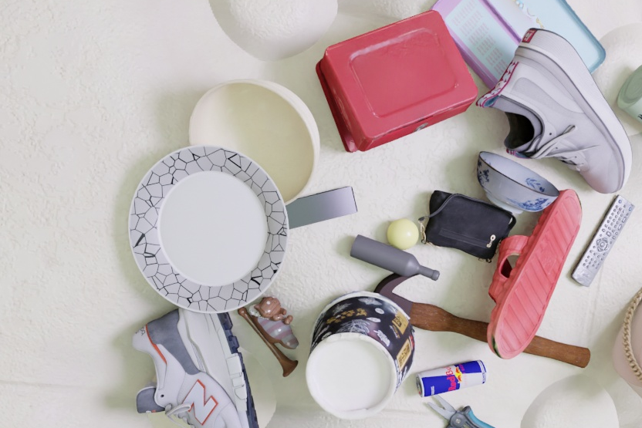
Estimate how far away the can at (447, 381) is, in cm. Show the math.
Edges: (416, 386), (486, 369)
Actual size across the line of sight ≈ 9.5 cm
Size in pixels = √((486 - 416)² + (386 - 369)²) = 72 px
Focal length ≈ 710 px
Depth = focal length × actual size / size in pixels = 710 × 9.5 / 72 = 93.7 cm
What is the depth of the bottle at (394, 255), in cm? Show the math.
Edges: (352, 244), (439, 277)
Actual size across the line of sight ≈ 11.6 cm
Size in pixels = √((439 - 352)² + (277 - 244)²) = 93 px
Depth = focal length × actual size / size in pixels = 710 × 11.6 / 93 = 88.6 cm
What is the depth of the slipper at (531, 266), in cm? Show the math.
Edges: (569, 189), (500, 358)
Actual size across the line of sight ≈ 23.7 cm
Size in pixels = √((569 - 500)² + (358 - 189)²) = 183 px
Depth = focal length × actual size / size in pixels = 710 × 23.7 / 183 = 92.0 cm
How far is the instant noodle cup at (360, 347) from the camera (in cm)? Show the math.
Edges: (360, 291), (360, 419)
Actual size across the line of sight ≈ 15.2 cm
Size in pixels = 419 - 291 = 128 px
Depth = focal length × actual size / size in pixels = 710 × 15.2 / 128 = 84.3 cm
